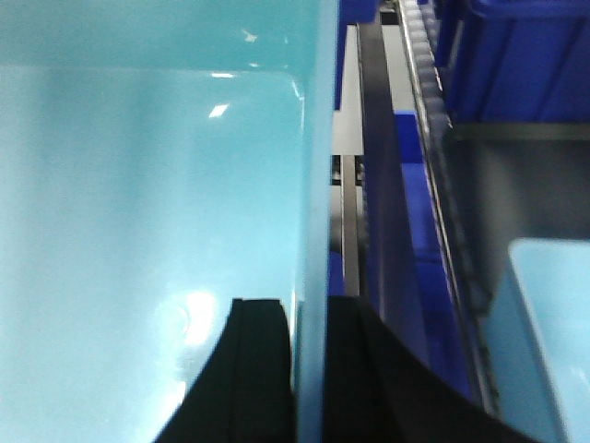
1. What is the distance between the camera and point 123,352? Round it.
It's roughly 7in from the lens.
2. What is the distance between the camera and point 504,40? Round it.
It's roughly 18in from the lens.
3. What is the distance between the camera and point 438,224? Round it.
It's roughly 19in from the lens.
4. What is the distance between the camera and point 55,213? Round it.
It's roughly 8in from the lens.
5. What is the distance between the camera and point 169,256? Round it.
It's roughly 7in from the lens.
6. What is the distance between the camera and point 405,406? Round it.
It's roughly 3in from the lens.
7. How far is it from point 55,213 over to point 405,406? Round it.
It's about 7in.
